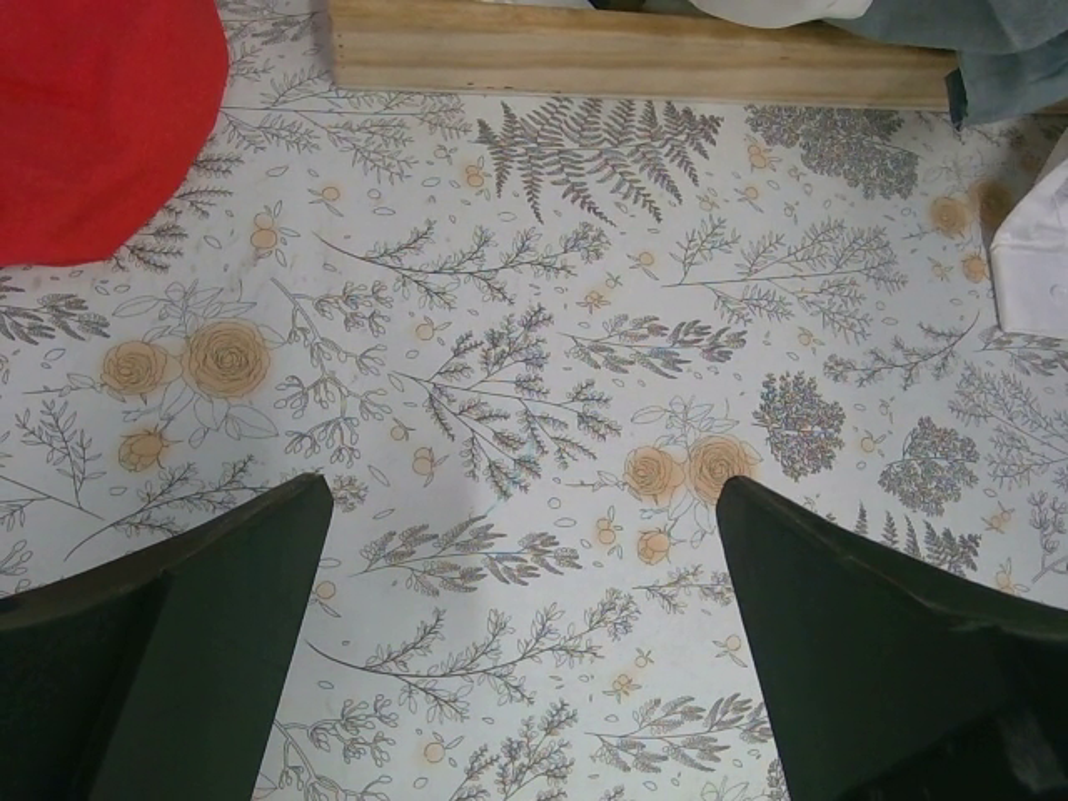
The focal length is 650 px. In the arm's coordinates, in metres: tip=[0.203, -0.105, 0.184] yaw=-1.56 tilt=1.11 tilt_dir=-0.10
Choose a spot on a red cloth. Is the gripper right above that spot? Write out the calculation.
Red cloth: at (112, 84)
Going straight down, the gripper lands at: (452, 525)
Gap right in the picture ≈ -0.166 m
Gap up in the picture ≈ 0.200 m
Picture right, in the arm's axes = (cos(yaw), sin(yaw)) = (cos(-1.56), sin(-1.56)) = (0.011, -1.000)
Picture up, in the arm's axes = (-sin(yaw), cos(yaw)) = (1.000, 0.011)
Move = gap right * picture right + gap up * picture up = -0.166 * (0.011, -1.000) + 0.200 * (1.000, 0.011) = (0.198, 0.168) m
Target = tip + move = (0.203, -0.105) + (0.198, 0.168) = (0.401, 0.063) m
Distance to move = sqrt(0.198^2 + 0.168^2) = 0.260 m
Lined up (within 0.02 m)? 0.260 >= 0.02, so no
